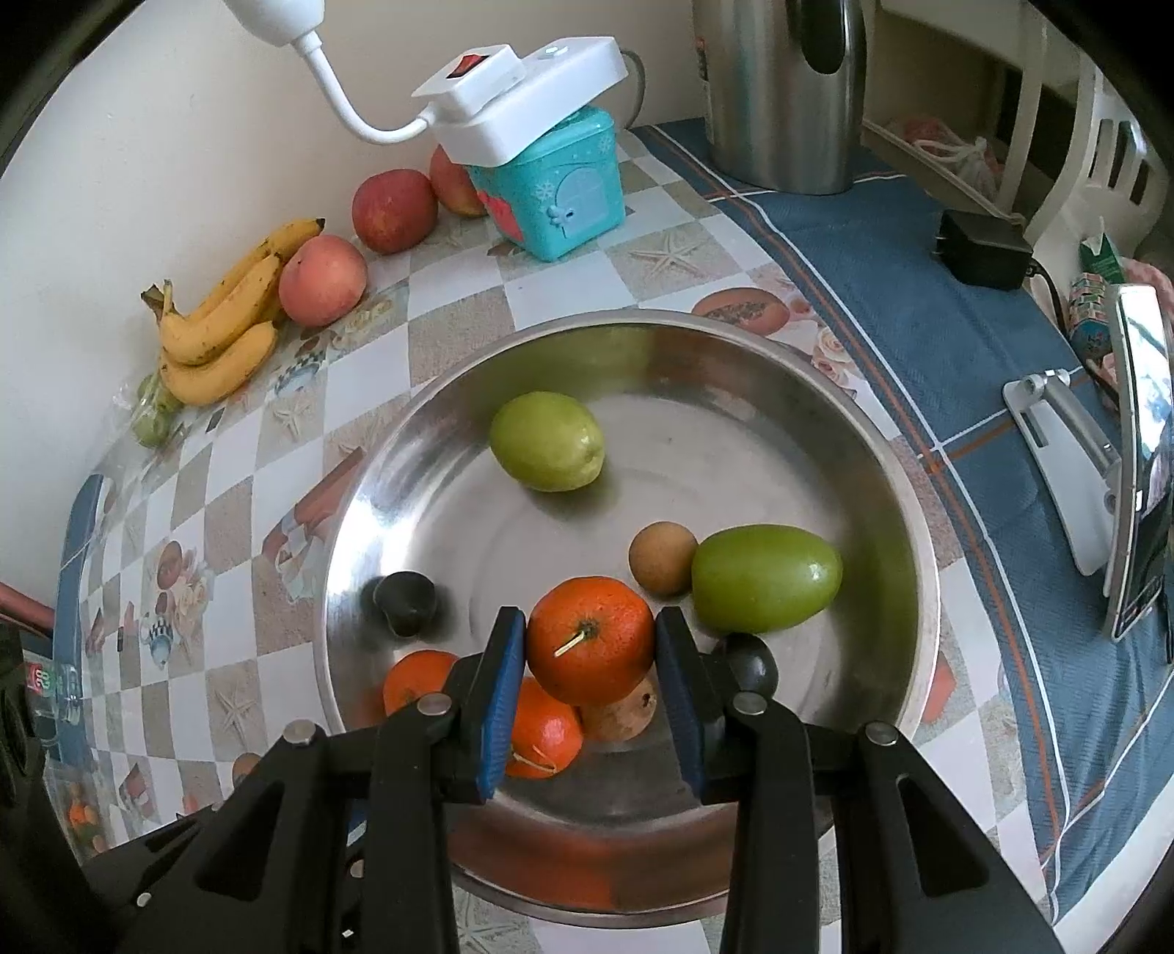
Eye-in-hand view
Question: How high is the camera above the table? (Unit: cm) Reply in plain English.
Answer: The camera is at 16.8 centimetres.

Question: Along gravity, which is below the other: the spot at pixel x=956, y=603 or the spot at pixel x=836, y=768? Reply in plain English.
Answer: The spot at pixel x=956, y=603 is lower.

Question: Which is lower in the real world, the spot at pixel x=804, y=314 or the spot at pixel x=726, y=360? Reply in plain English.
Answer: It's the spot at pixel x=804, y=314.

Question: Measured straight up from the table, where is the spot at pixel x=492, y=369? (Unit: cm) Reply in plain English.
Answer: It's 2.8 centimetres up.

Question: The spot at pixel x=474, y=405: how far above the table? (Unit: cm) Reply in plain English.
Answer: It's 1.9 centimetres up.

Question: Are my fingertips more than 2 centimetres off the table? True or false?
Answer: true

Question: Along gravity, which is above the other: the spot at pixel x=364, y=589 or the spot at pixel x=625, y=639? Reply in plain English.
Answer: It's the spot at pixel x=625, y=639.

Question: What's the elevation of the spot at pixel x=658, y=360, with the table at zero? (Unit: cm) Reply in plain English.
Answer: It's 1.7 centimetres up.

